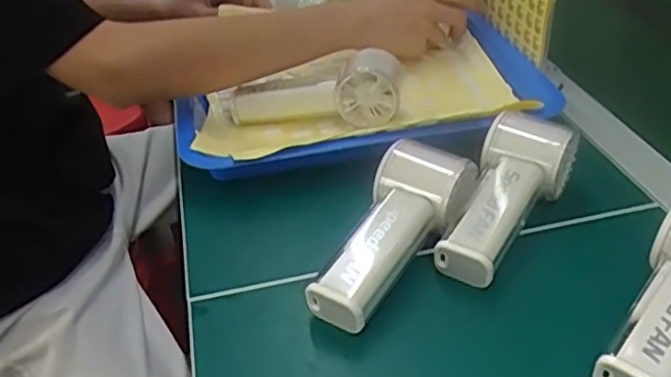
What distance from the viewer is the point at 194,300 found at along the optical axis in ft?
1.416

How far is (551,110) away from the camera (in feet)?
1.751

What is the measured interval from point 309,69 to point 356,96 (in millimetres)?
63

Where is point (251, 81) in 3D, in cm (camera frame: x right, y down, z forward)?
(-7.6, -9.7, 58.2)

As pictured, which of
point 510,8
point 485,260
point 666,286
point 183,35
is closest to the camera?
point 666,286

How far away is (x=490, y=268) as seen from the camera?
407 mm

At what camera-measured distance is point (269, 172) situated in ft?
1.686

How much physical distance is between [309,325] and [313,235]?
116 millimetres

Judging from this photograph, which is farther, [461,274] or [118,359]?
[118,359]

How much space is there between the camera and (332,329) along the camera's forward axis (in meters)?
0.403

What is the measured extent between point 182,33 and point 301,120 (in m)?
0.122

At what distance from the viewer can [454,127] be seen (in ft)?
1.692

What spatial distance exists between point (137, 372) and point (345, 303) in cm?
42.0

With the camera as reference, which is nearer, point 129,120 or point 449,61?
point 449,61

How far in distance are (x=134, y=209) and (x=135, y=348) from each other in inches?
9.91

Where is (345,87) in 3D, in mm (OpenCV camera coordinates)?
(8, -85, 546)

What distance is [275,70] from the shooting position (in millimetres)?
585

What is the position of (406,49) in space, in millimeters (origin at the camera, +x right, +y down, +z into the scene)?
(73, -142, 657)

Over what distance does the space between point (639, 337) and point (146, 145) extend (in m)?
0.772

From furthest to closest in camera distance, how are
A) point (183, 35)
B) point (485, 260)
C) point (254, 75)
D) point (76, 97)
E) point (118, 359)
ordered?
point (76, 97) → point (118, 359) → point (254, 75) → point (183, 35) → point (485, 260)

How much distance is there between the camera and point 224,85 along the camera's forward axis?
0.584 meters

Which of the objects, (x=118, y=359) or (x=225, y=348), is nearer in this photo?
(x=225, y=348)

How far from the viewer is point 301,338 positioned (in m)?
0.392
